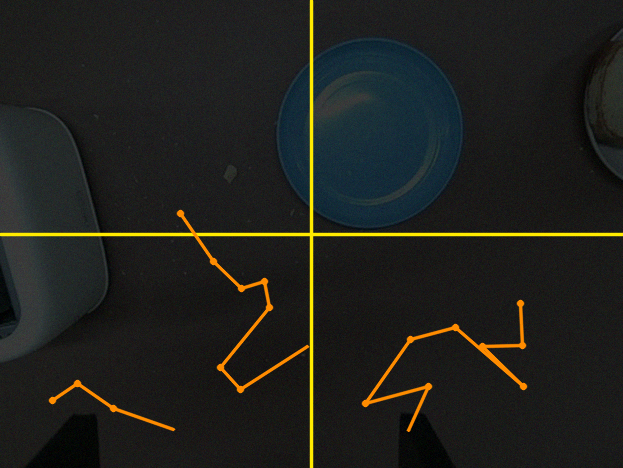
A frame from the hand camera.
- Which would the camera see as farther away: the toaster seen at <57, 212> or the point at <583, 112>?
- The point at <583, 112>.
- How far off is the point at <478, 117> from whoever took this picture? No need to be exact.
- 573 mm.
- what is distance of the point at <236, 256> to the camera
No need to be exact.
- 575 mm.
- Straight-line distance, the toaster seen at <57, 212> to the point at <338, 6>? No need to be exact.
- 355 mm.
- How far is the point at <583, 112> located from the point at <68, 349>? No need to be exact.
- 645 mm.
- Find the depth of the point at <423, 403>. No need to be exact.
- 618 mm.
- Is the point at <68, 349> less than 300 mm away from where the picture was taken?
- No.
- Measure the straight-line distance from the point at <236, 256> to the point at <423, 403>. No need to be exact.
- 284 mm.
